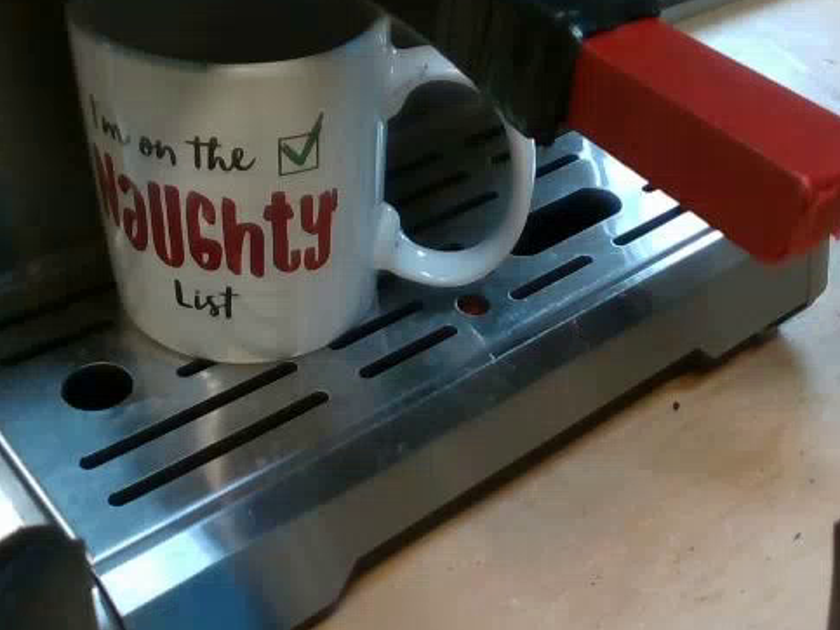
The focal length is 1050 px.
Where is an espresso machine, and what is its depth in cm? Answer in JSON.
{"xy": [226, 493], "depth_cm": 27.2}
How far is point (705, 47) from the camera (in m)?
0.17
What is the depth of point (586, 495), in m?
0.35
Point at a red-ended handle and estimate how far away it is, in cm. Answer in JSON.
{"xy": [771, 167], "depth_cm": 14.8}
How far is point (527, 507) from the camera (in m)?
0.35
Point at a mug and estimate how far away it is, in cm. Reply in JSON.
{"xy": [242, 86], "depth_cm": 24.7}
